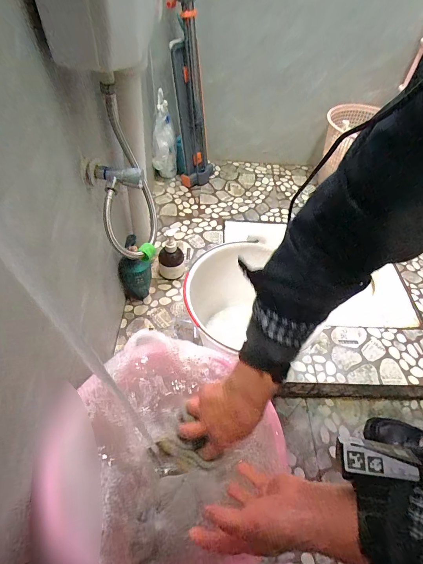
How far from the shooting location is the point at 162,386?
1.604 ft

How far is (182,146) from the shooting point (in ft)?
3.67

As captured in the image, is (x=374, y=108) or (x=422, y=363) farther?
(x=374, y=108)

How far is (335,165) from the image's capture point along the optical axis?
3.706 feet

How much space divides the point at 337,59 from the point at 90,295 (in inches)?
43.42

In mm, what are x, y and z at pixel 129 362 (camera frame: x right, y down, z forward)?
(-135, 132, 495)

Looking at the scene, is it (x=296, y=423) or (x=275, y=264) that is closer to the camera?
(x=275, y=264)

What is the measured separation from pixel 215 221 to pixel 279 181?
0.37 metres

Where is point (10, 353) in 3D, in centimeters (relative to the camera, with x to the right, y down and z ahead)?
(-36.8, 13.1, 55.1)

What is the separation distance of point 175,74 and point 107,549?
43.70 inches

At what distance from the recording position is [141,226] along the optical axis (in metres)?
0.71

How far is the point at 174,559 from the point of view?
1.220ft

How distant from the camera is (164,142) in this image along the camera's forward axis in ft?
3.47

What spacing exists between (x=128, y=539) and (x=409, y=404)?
724 millimetres

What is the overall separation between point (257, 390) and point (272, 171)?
1.09 m

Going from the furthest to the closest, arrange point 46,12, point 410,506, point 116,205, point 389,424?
1. point 389,424
2. point 116,205
3. point 46,12
4. point 410,506

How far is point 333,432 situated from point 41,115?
0.85 metres

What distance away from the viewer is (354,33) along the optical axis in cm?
96.0

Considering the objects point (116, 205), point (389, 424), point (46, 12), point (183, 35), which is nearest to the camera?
point (46, 12)

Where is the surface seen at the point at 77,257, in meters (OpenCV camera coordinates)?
(-0.272, -0.050, 0.610)

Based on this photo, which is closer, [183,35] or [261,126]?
[183,35]

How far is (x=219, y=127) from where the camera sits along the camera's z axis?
1.19 meters

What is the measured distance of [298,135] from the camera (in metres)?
1.21
